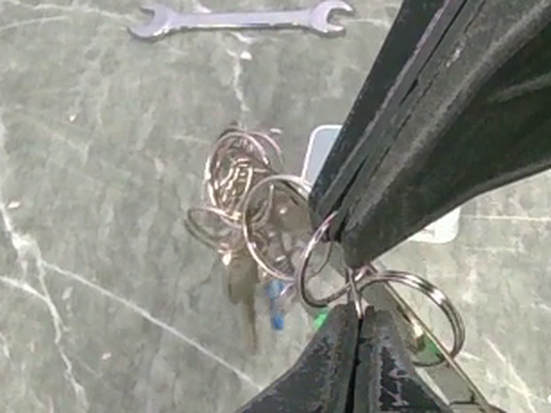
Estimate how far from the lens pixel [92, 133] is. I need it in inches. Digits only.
23.1
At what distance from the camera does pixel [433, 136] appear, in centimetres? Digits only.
12.2
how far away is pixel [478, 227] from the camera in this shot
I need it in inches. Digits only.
19.1
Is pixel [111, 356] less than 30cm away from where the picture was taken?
no
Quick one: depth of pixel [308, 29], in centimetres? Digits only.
59.5
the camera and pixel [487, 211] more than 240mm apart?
yes
